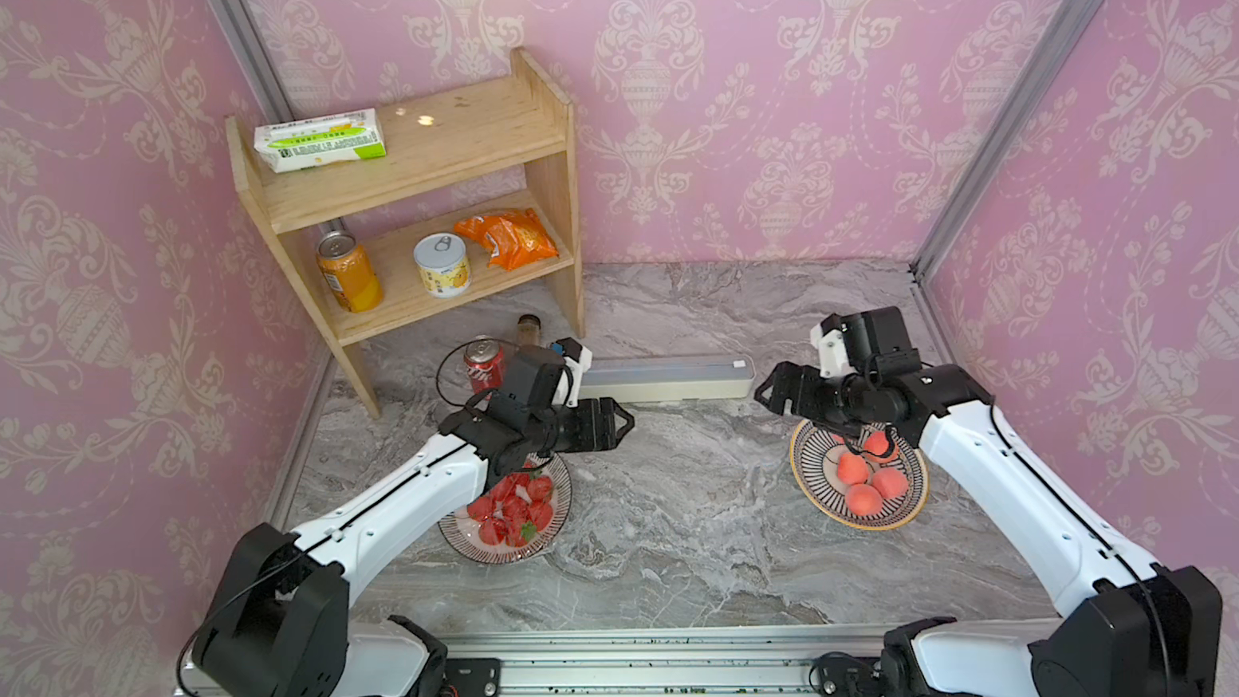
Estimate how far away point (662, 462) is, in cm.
95.8
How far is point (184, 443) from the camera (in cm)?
77.9
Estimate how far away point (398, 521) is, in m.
0.49
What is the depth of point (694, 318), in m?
1.15
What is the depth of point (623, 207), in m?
1.15
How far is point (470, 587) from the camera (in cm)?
83.8
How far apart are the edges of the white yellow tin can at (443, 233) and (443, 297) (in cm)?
9.7
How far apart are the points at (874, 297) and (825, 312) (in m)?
0.11
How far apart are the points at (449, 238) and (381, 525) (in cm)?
50.6
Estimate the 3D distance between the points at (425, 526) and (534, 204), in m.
0.63
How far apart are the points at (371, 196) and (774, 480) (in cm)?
71.3
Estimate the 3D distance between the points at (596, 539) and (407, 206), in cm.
71.9
